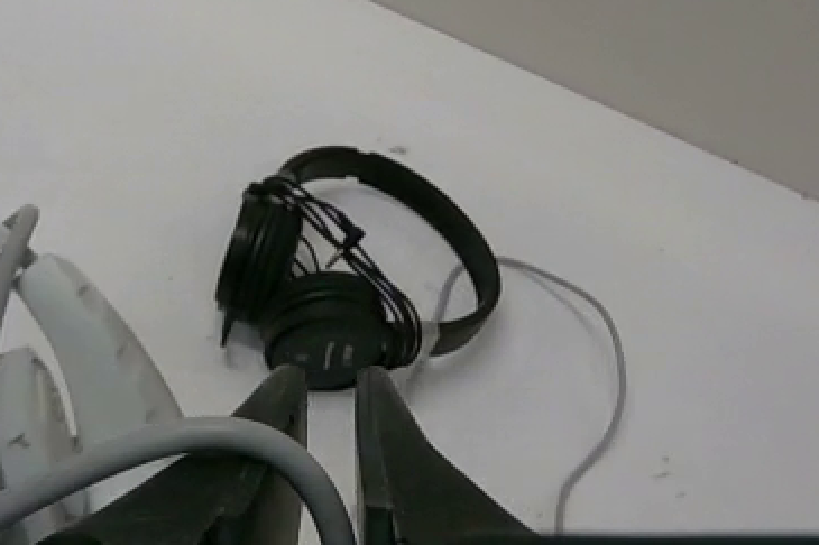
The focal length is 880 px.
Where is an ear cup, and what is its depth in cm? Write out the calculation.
Location: (326, 326)
Edge pixels: (262, 342), (384, 322)
Span in pixels = sqrt((384 - 262)**2 + (342 - 322)**2) = 124 px
Real span ~ 6.3 cm
Distance from the camera = focal length * real span / span in pixels = 880 * 6.3 / 124 = 44.7 cm
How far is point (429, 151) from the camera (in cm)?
61.9
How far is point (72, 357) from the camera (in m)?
0.177
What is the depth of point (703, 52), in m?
0.620
